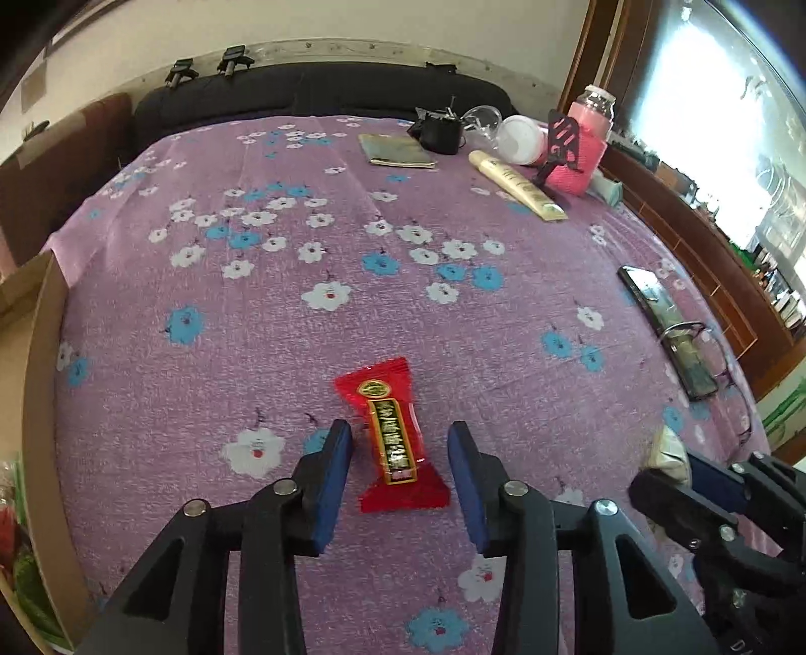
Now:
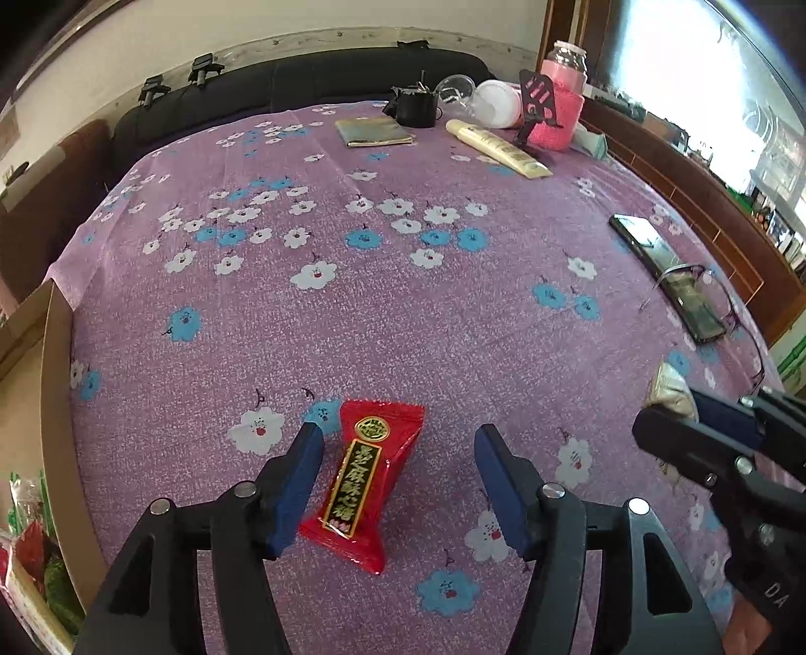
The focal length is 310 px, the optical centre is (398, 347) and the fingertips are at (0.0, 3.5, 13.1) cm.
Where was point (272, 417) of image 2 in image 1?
[271, 440]
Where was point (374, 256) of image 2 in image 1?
[389, 284]
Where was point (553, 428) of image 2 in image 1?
[551, 477]
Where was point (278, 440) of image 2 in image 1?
[276, 465]
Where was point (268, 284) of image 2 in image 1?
[278, 297]
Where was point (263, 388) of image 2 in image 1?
[264, 408]
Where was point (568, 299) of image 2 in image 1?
[575, 349]
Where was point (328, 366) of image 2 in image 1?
[335, 393]
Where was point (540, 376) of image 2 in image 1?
[543, 424]
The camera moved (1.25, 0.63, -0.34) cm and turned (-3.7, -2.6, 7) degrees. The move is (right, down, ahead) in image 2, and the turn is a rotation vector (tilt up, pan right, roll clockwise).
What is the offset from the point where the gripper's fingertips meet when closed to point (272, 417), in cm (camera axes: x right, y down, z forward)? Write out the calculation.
In image 1: (271, 440)
Lens distortion: small
Corrected for the turn = (271, 440) rotated by (3.7, 2.6, -7) degrees = (300, 431)
Shift in x = 300 - 272 = 28 px
Pixels from centre = 300 - 398 = -98 px
Depth = (focal length * move right - pixels from centre * move ahead) / shift = (310 * 1.25 - (-98) * (-0.34)) / 28 = (387.5 - 33.32) / 28 = 354.18 / 28 = 12.6 cm
Right of the camera ≈ -5.6 cm
Down from the camera ≈ 3.1 cm
Offset = (right, down, depth) - fingertips = (-5.6, 3.1, 12.6) - (0.0, 3.5, 13.1) = (-5.6, -0.4, -0.5) cm
Between the fingers? no
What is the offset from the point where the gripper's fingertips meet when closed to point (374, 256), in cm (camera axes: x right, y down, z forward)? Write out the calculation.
In image 1: (389, 284)
Lens distortion: small
Corrected for the turn = (389, 284) rotated by (3.7, 2.6, -7) degrees = (394, 264)
Shift in x = 394 - 374 = 20 px
Pixels from centre = 394 - 398 = -4 px
Depth = (focal length * move right - pixels from centre * move ahead) / shift = (310 * 1.25 - (-4) * (-0.34)) / 20 = (387.5 - 1.36) / 20 = 386.14 / 20 = 19.3 cm
Right of the camera ≈ -1.6 cm
Down from the camera ≈ -5.9 cm
Offset = (right, down, depth) - fingertips = (-1.6, -5.9, 19.3) - (0.0, 3.5, 13.1) = (-1.6, -9.4, 6.2) cm
Between the fingers? no
